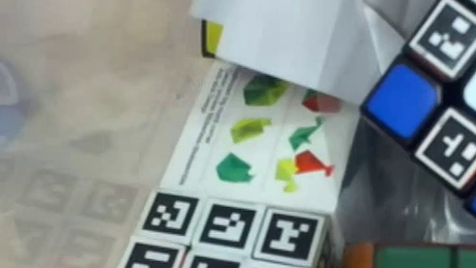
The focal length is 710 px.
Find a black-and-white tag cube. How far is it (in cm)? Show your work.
Position in the image: (459, 146)
Endpoints: (437, 174), (475, 123)
Apparent size = √((475 - 437)² + (174 - 123)²) = 64 px
Actual size ≈ 1.5 cm
Distance = focal length · actual size / apparent size = 710 · 1.5 / 64 = 16.6 cm
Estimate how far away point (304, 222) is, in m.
0.200
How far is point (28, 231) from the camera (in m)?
0.369
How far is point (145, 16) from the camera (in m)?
0.345
